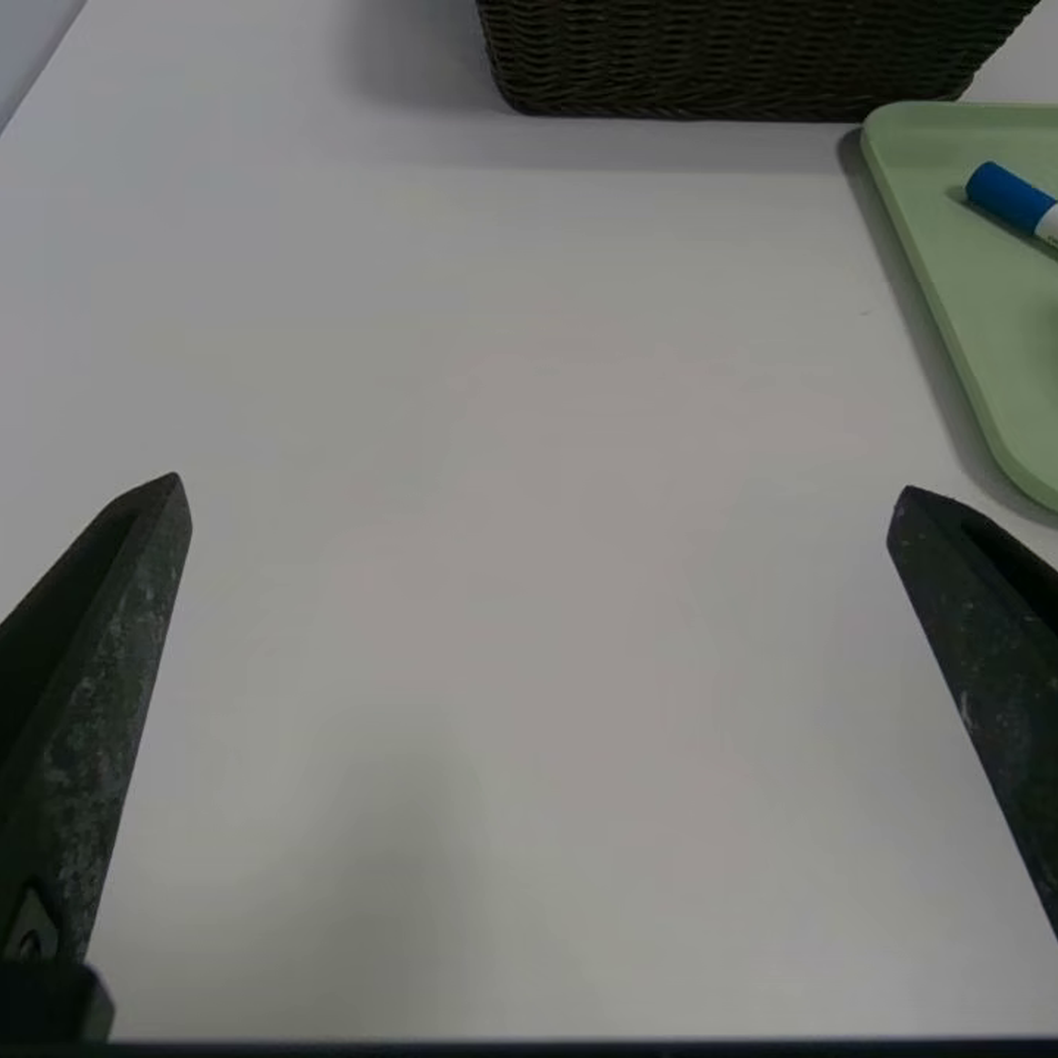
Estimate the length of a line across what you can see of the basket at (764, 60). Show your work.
Physical size: about 23.7 cm
Opposite edges: (490, 60), (985, 60)
Size in pixels = 985 - 490 = 495 px
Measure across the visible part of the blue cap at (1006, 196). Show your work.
Physical size: about 3.4 cm
Opposite edges: (972, 176), (1040, 216)
Size in pixels = sqrt((1040 - 972)^2 + (216 - 176)^2) = 79 px
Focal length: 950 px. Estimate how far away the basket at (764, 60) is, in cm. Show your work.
Depth = focal length * physical size / size in pixels = 950 * 23.7 / 495 = 45.5 cm
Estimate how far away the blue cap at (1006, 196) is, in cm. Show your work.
Depth = focal length * physical size / size in pixels = 950 * 3.4 / 79 = 40.9 cm
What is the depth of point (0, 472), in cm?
32.7
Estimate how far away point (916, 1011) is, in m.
0.221
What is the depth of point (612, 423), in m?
0.341
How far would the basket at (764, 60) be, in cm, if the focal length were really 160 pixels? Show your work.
Depth = focal length * physical size / size in pixels = 160 * 23.7 / 495 = 7.7 cm
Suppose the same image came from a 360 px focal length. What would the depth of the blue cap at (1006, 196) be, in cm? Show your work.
Depth = focal length * physical size / size in pixels = 360 * 3.4 / 79 = 15.5 cm
